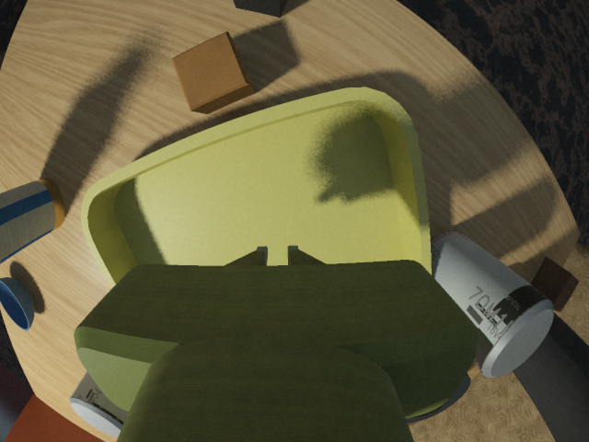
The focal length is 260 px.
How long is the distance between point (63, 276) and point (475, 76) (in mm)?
477

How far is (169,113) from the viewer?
16.7 cm

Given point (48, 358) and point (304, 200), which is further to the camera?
point (48, 358)

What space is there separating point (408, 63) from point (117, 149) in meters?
0.24

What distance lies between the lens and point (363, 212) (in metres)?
0.20

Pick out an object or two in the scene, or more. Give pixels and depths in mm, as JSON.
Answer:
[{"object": "cube", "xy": [213, 75], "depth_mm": 127}, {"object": "can", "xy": [491, 302], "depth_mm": 121}, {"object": "bowl", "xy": [22, 299], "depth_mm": 194}, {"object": "tray", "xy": [271, 190], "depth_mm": 187}]

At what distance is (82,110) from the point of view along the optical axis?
6.20 inches

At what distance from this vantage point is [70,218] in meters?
0.19

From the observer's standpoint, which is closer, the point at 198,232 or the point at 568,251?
the point at 198,232

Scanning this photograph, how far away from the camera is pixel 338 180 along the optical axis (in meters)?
0.19

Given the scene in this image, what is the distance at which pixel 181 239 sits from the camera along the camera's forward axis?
0.20m

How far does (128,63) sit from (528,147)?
0.38 m

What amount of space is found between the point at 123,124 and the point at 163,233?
0.320 ft

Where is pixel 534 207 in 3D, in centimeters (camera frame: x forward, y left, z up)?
(20.4, -27.6, 1.5)

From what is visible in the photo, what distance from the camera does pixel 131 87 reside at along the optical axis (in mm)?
157

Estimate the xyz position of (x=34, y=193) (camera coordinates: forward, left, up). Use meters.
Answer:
(0.147, 0.236, 0.025)

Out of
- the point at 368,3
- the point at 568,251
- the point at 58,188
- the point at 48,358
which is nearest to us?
the point at 368,3

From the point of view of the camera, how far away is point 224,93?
0.13 metres
